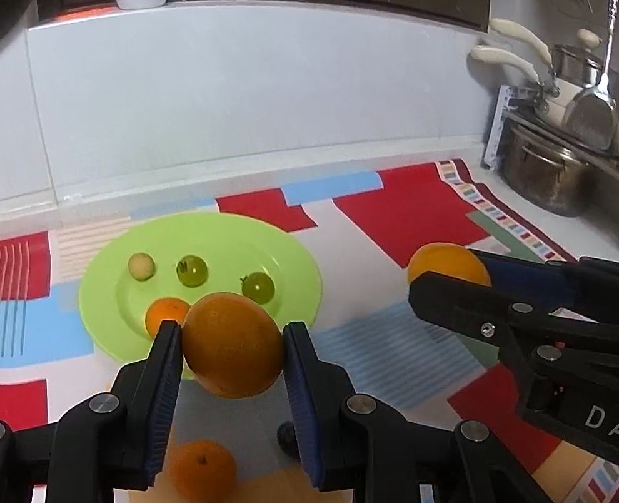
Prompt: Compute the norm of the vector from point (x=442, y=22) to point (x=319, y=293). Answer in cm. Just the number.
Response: 51.0

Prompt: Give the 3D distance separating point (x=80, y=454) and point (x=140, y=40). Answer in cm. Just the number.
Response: 38.6

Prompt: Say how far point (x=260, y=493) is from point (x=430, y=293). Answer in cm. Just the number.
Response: 16.8

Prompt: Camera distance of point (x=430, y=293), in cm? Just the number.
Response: 13.5

